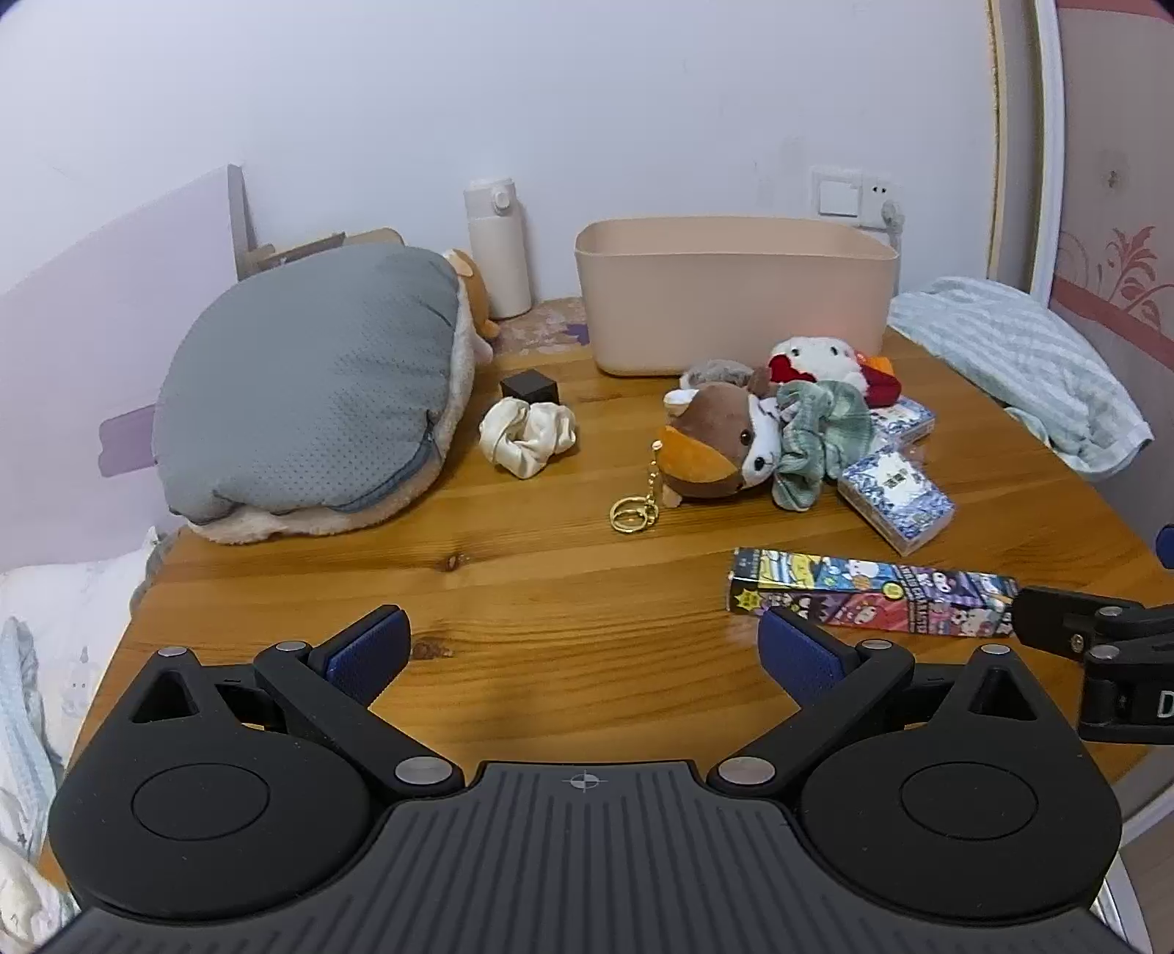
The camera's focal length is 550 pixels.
A snug case is made for the cream scrunchie and another for the large grey plush pillow at (307,389). Which case should the gripper reach for to store the large grey plush pillow at (307,389), the smaller box or the bigger box?
a: the bigger box
b: the smaller box
Answer: a
If the robot must push one through a tight opening, which is the riskier choice, the large grey plush pillow at (307,389) or the cream scrunchie?
a: the large grey plush pillow
b: the cream scrunchie
Answer: a
Would the large grey plush pillow at (307,389) appear on the left or right if this photo were shown mirrored?
a: left
b: right
Answer: b
